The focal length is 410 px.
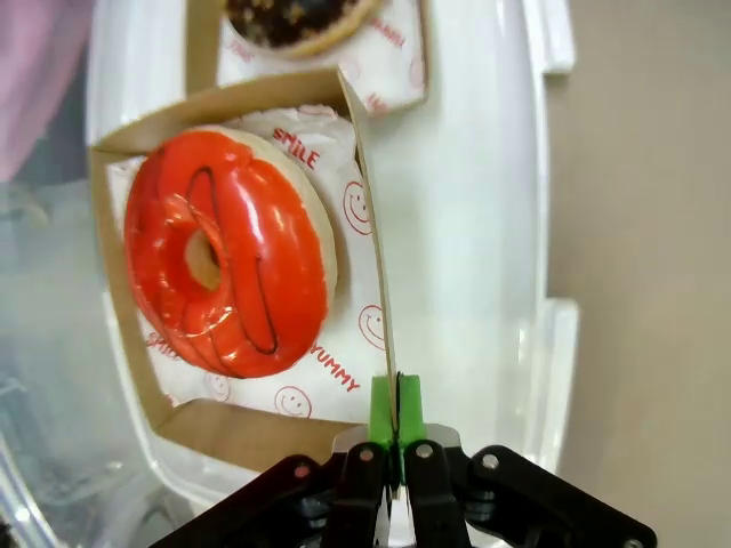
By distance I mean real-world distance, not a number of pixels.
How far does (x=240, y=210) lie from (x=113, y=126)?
0.224 m

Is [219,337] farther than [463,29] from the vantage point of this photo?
No

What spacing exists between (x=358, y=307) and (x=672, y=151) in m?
0.167

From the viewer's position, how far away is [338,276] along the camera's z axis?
139mm

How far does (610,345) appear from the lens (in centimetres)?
18.4

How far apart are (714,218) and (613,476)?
156 mm

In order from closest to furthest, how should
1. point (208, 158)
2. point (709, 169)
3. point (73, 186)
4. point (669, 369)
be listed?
point (208, 158), point (709, 169), point (669, 369), point (73, 186)

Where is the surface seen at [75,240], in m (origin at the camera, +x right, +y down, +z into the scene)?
(-0.205, -0.028, 0.242)

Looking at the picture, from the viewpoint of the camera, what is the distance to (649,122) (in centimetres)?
15.5

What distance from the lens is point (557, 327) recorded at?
166 mm

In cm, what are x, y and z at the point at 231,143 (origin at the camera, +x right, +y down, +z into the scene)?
(-3.9, -3.9, 11.1)

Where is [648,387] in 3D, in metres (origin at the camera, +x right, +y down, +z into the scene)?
(0.151, 0.057, 0.180)

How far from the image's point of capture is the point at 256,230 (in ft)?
0.365

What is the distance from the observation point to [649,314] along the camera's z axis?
0.570 feet

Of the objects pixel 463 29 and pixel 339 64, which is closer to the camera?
pixel 463 29

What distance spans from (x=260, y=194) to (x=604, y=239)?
158 millimetres

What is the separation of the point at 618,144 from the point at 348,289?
144mm

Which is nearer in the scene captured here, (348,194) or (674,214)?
(348,194)

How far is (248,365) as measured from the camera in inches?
5.14

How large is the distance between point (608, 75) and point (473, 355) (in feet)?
0.514

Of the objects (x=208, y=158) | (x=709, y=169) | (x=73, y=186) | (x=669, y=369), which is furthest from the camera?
(x=73, y=186)

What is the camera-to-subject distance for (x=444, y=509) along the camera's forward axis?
7.6 cm

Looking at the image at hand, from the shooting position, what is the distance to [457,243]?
19.7 cm
